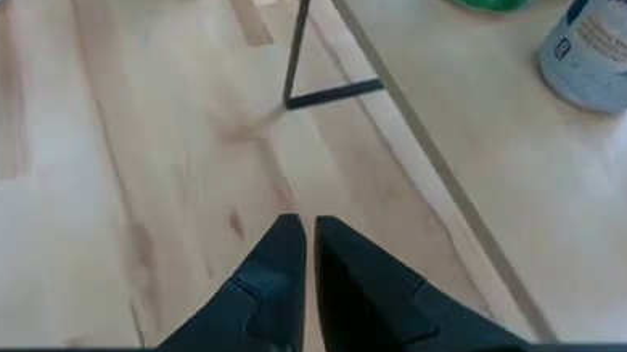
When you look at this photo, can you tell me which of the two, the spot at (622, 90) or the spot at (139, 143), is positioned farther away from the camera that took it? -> spot at (139, 143)
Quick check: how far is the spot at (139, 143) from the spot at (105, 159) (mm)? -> 28
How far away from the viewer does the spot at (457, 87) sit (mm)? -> 280
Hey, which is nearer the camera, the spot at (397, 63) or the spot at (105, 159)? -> spot at (397, 63)
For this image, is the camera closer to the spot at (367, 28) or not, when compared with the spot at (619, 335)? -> no
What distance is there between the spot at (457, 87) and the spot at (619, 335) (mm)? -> 133
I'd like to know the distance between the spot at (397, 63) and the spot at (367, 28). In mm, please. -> 29
